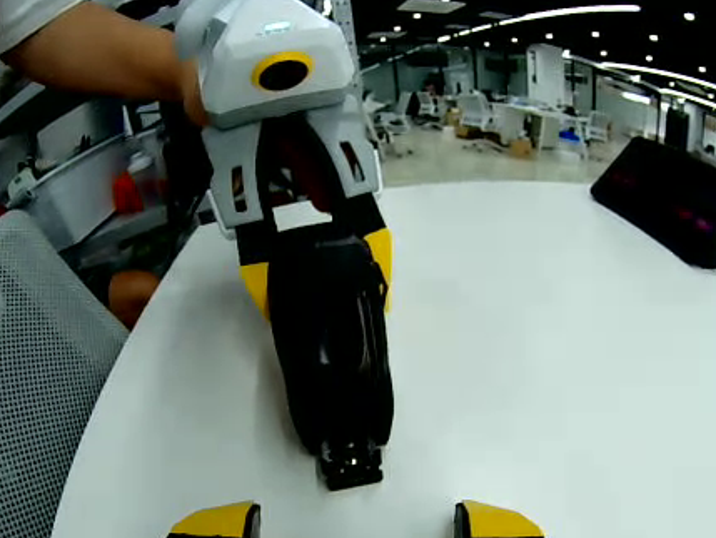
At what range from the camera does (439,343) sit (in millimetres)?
203

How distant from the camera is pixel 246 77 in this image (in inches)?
4.93

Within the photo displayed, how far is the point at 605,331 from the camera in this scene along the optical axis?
0.20m

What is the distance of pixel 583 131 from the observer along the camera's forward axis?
3706 mm

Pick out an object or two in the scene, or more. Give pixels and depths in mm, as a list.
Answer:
- tape measure (332,340): 124 mm

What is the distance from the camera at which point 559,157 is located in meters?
3.54

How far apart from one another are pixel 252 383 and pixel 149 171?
97.2 cm

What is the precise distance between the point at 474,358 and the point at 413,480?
8.5cm

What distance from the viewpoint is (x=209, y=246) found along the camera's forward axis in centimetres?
38.4

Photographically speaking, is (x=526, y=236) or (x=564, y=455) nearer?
(x=564, y=455)

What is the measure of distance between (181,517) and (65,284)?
222 mm

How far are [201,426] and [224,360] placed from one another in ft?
0.17

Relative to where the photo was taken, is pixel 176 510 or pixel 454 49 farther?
pixel 454 49

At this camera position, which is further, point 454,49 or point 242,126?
point 454,49

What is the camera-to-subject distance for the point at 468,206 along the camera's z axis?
412mm

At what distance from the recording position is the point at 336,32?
12.3 cm

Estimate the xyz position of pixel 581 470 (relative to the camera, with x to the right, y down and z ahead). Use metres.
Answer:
(0.103, 0.086, 0.116)

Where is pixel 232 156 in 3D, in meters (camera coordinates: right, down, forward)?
(-0.068, -0.064, 0.181)
